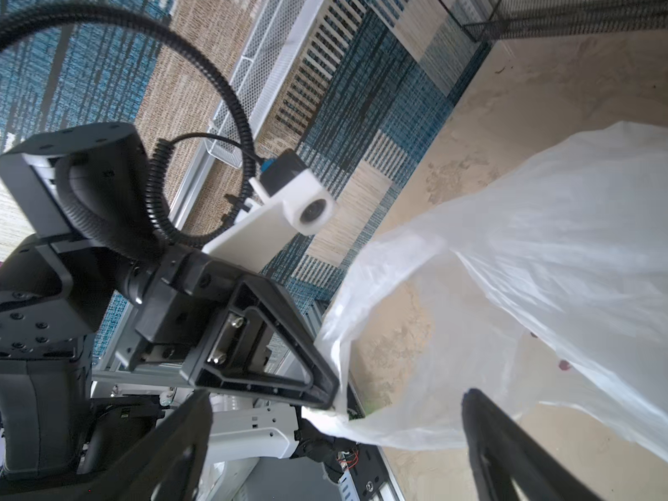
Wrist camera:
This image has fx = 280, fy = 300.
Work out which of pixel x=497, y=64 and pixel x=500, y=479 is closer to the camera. pixel x=500, y=479
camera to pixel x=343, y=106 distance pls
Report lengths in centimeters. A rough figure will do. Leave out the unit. 57
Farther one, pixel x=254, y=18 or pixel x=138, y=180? pixel x=254, y=18
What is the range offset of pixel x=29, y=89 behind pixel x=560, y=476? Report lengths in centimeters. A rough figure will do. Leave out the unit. 34
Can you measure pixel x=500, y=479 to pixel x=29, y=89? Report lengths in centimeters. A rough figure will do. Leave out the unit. 64
